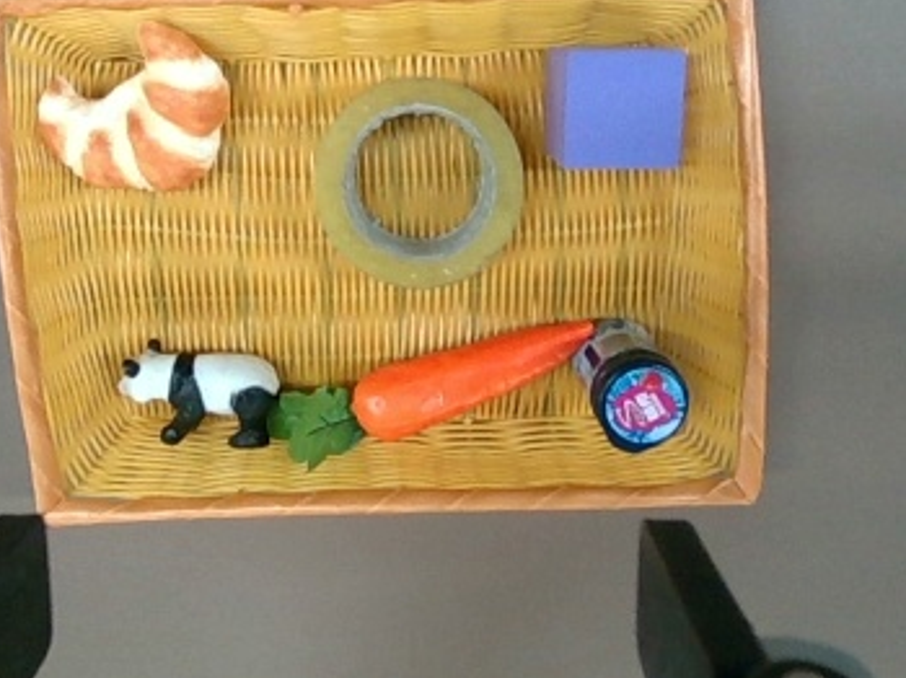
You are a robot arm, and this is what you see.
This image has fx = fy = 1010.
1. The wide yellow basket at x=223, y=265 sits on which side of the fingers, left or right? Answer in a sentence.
That's left.
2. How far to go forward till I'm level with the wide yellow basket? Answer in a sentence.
I'd say 42.1 cm.
